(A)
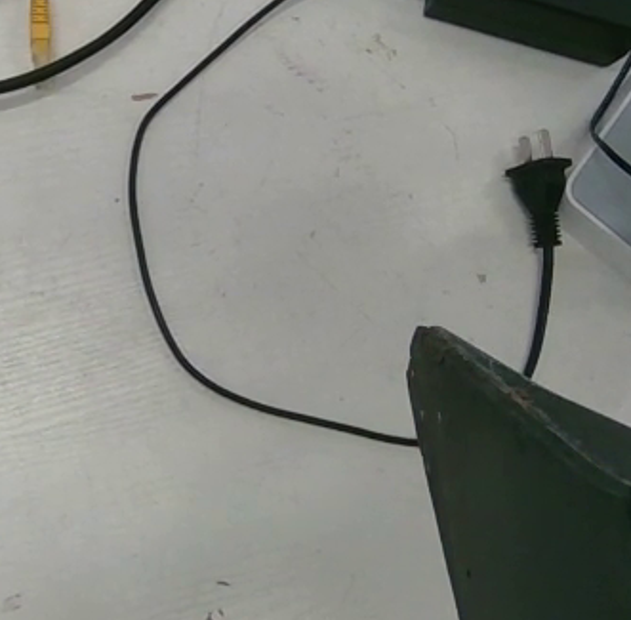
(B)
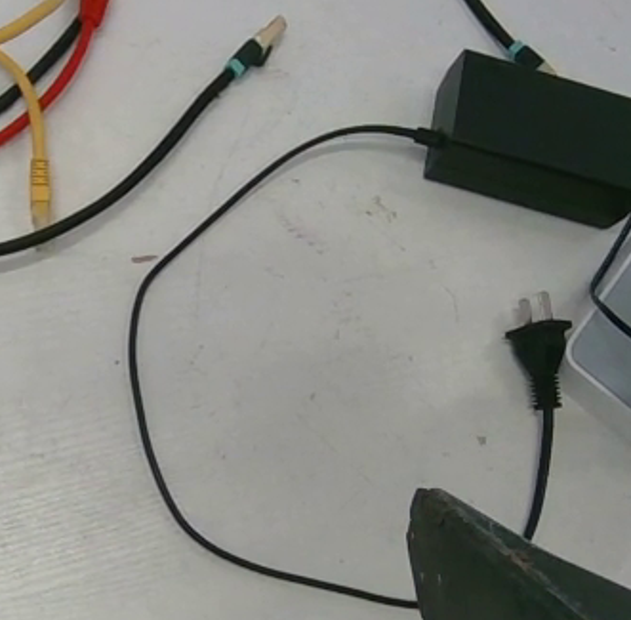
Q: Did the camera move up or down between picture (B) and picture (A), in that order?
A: down
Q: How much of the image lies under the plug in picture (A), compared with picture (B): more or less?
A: more
